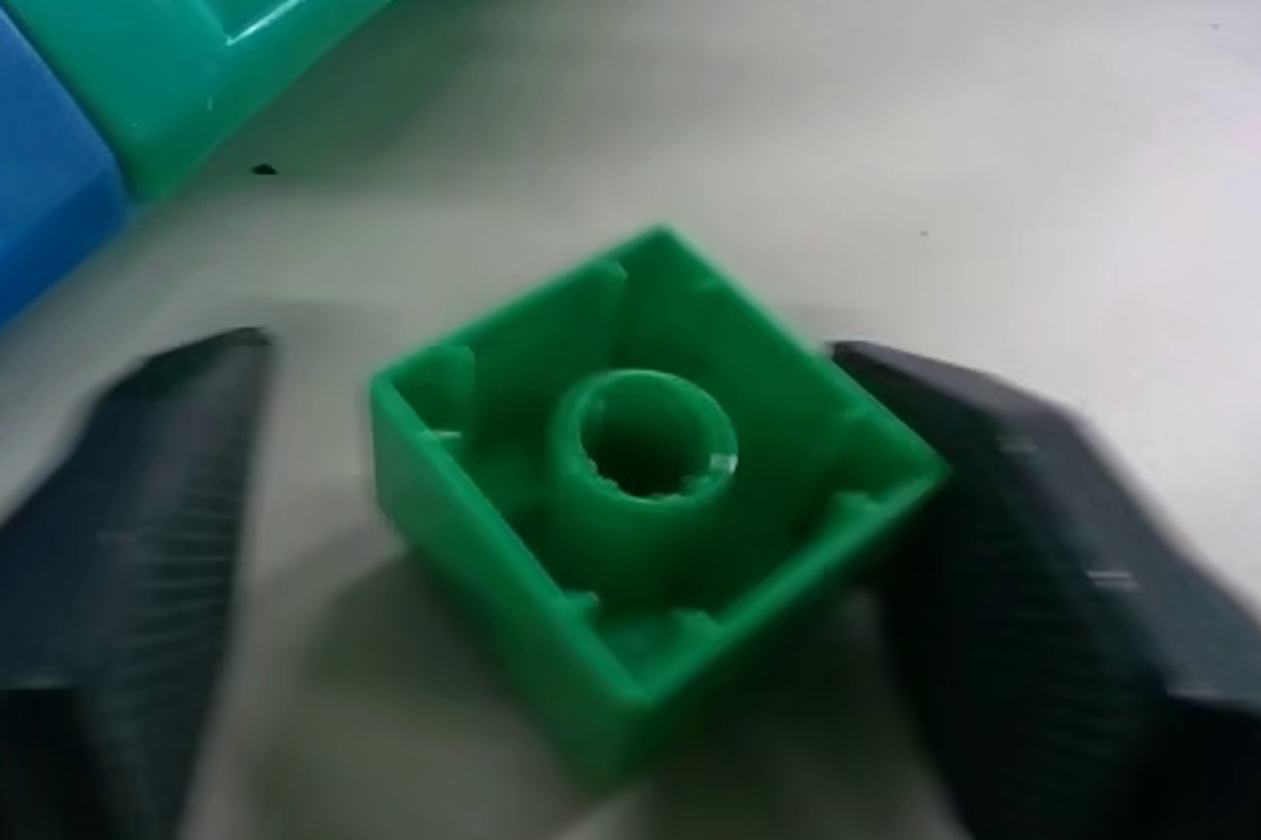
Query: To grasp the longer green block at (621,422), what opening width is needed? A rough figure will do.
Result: Approx. 4 cm.
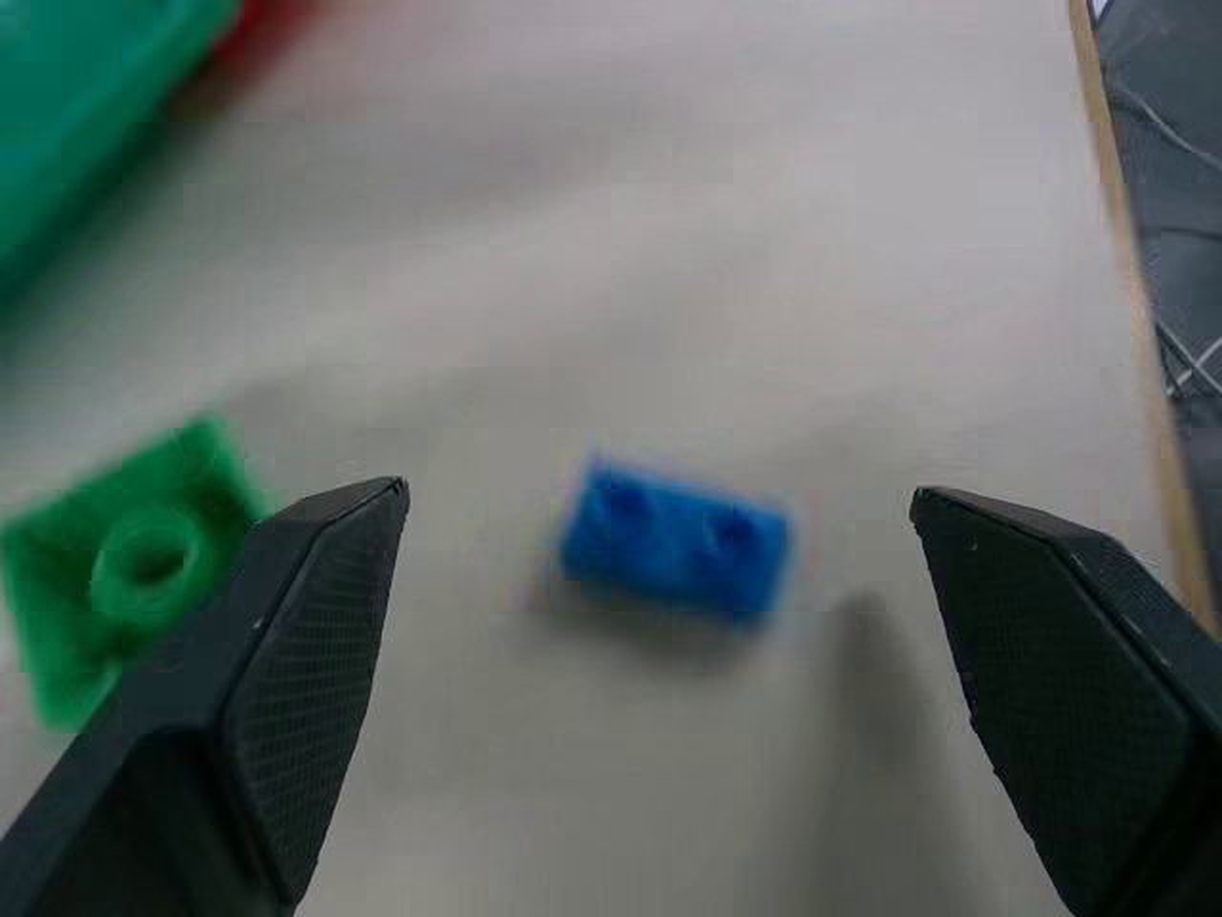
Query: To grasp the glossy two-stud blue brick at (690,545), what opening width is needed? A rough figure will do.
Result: Approx. 2 cm.
